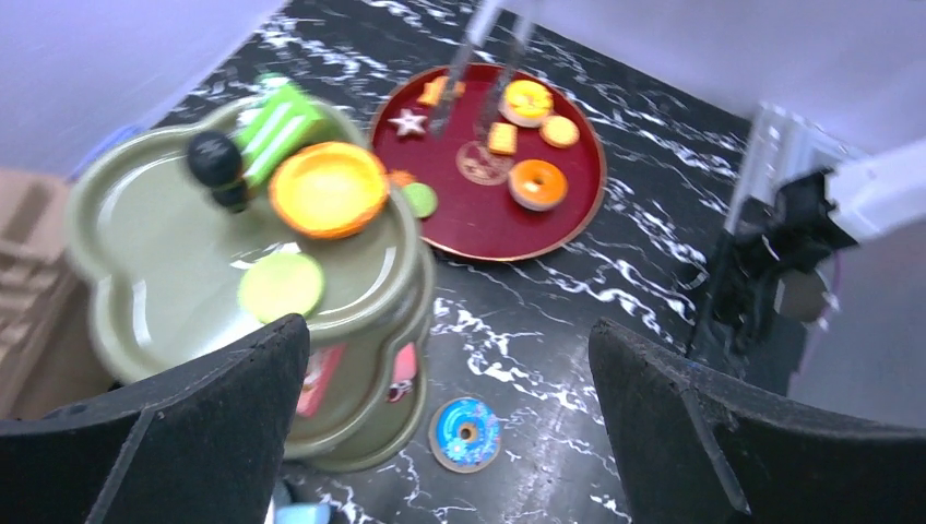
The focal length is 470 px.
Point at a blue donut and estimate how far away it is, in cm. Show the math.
Pixel: (464, 426)
Endpoints: (465, 397), (465, 472)
Size in pixels = 472 − 397 = 75 px
Real size ≈ 6.8 cm
Depth = focal length × real size / size in pixels = 470 × 6.8 / 75 = 42.6 cm
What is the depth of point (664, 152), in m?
0.67
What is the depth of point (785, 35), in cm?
63.2
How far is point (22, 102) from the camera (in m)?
0.48
